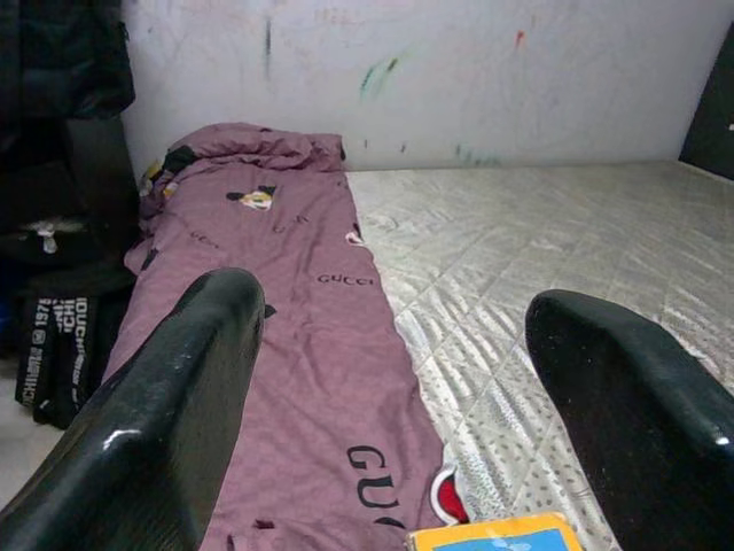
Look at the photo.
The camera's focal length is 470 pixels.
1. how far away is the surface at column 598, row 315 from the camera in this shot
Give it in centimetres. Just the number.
8.2
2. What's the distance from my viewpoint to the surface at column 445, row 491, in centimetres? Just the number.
48.1
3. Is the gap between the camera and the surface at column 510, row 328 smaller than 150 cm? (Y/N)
Y
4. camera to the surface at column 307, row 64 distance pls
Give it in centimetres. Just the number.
127.3
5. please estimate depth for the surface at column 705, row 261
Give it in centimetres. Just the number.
100.3
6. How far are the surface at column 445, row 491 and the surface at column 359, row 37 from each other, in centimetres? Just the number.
118.1
